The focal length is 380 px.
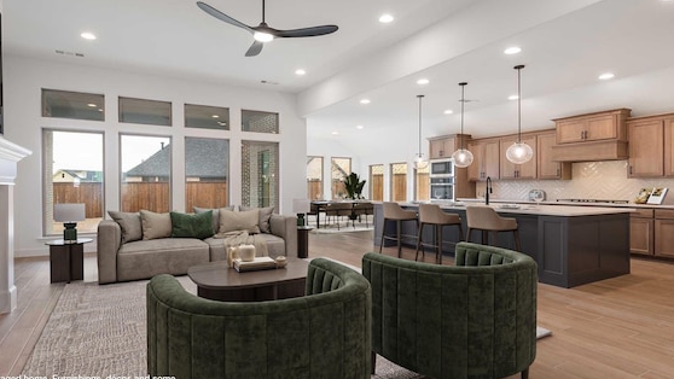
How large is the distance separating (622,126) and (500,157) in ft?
8.10

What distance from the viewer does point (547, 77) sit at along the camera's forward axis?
18.0 ft

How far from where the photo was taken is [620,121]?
6461 mm

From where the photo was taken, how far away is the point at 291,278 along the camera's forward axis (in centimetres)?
284

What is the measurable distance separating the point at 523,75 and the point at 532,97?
178cm

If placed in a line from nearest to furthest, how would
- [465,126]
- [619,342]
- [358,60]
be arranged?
[619,342] < [358,60] < [465,126]

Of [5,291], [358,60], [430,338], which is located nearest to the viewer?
[430,338]

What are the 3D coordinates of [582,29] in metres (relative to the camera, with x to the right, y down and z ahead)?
(2.30, -1.50, 3.62)

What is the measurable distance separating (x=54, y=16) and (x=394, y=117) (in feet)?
20.7

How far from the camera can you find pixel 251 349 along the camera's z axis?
1.19 m

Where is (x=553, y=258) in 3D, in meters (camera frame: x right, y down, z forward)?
(2.43, 0.78, 4.34)

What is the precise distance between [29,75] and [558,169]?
9360 millimetres

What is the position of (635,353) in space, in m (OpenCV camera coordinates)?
(1.99, 1.09, 2.60)

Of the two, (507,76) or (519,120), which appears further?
(519,120)

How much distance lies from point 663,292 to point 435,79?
358 cm

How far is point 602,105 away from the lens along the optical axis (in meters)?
6.65

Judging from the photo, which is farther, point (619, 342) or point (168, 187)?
point (168, 187)

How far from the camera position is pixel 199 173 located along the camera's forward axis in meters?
7.34

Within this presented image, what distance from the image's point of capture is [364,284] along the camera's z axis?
1454 millimetres

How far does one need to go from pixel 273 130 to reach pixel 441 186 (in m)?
4.43

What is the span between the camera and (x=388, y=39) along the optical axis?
5.11 meters

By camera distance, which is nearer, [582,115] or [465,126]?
[582,115]

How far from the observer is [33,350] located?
8.47 ft
